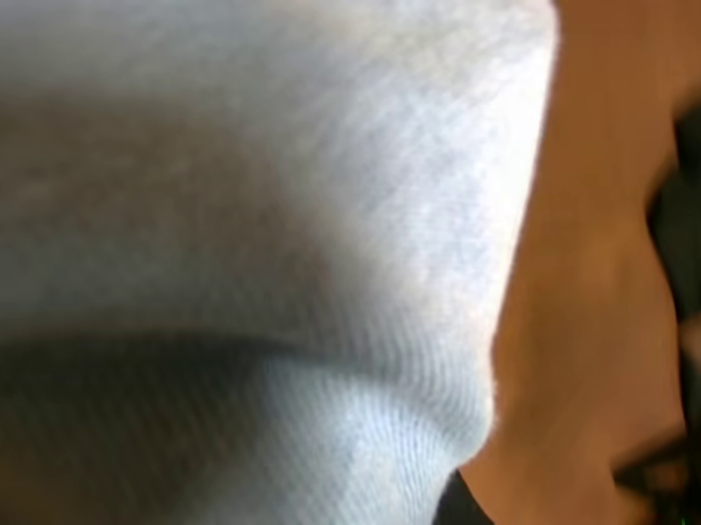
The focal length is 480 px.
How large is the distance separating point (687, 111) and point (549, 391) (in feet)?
1.365

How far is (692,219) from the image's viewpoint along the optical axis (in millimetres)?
574

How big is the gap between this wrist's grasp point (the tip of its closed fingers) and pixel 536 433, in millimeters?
398

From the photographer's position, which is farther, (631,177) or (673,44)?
(673,44)

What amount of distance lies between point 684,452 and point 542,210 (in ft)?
0.718

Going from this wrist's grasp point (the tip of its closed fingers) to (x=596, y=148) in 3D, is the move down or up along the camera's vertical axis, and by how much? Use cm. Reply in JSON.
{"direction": "up", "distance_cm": 15.1}

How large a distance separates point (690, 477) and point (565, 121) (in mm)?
314

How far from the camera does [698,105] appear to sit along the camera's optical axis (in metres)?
0.599

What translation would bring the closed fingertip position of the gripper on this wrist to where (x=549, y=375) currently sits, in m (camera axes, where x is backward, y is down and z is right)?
(-0.345, 0.072, 0.186)

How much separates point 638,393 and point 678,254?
17.6 cm

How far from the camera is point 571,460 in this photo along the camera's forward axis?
0.461 m

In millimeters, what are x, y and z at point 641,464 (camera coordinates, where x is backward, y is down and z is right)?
(-329, 144, 207)

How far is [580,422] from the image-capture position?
1.537 ft

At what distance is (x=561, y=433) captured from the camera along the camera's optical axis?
0.451 metres

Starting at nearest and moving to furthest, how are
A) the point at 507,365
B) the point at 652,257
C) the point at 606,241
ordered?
the point at 507,365 < the point at 606,241 < the point at 652,257

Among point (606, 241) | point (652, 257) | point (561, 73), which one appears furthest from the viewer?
point (652, 257)

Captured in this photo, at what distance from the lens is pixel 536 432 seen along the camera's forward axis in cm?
43.2

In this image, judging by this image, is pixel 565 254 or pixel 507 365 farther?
pixel 565 254

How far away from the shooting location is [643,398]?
1.746ft

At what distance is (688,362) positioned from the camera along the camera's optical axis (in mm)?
589

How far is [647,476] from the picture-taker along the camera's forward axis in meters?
0.323

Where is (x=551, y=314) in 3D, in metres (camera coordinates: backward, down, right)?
(-0.441, 0.049, 0.189)

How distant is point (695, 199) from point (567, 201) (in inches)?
9.88

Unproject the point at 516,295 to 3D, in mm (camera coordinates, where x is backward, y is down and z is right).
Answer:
(-414, 29, 146)

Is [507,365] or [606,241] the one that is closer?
[507,365]

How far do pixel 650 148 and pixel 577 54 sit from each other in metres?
0.162
